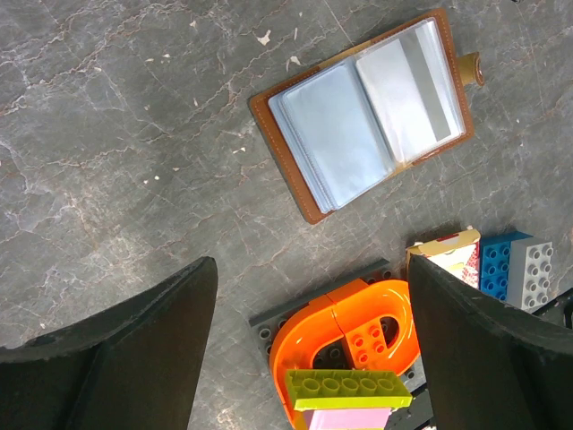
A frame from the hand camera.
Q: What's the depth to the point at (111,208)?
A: 25.9 cm
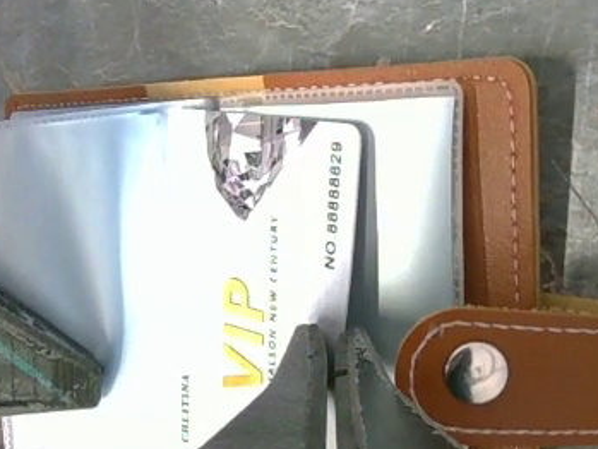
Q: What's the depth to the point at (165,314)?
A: 18.0 cm
